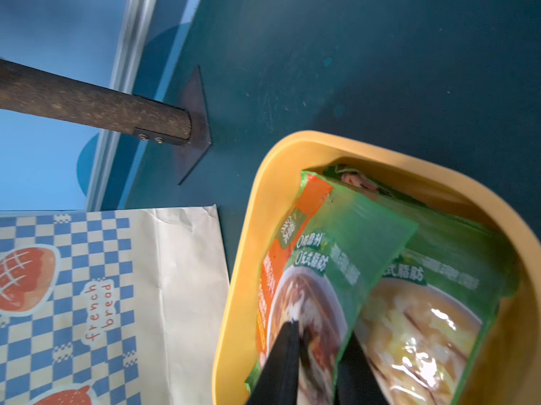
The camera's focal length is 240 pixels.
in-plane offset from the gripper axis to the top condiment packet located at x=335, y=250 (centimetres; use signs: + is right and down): 1.0, -3.4
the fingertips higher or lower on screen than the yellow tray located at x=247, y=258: lower
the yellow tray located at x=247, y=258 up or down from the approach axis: down
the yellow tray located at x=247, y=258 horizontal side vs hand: left
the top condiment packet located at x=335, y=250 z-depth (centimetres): 8.8
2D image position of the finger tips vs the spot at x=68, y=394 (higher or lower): higher
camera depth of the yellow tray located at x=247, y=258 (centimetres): 18.8
